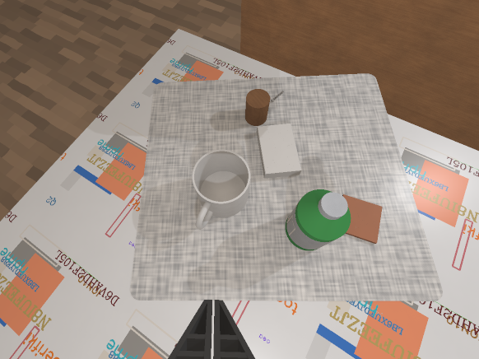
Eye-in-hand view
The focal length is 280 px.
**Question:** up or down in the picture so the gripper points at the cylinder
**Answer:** up

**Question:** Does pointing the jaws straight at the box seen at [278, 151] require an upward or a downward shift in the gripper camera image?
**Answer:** up

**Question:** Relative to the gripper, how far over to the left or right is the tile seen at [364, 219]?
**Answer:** right: 23.7cm

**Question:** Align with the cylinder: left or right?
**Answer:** right

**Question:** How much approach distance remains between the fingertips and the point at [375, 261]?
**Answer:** 28.3cm

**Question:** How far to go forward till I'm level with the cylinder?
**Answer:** 37.8cm

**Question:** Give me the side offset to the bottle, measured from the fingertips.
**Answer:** right: 12.5cm

